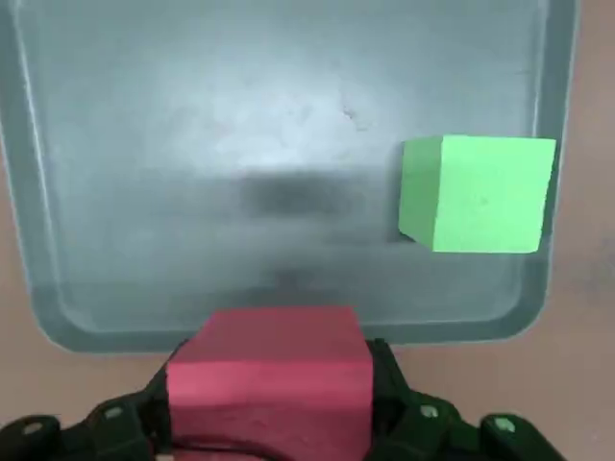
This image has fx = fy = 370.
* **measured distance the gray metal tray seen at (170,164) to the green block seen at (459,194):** 18cm
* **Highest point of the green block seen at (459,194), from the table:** 6cm
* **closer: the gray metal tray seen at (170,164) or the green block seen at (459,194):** the green block
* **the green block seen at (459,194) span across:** 8cm
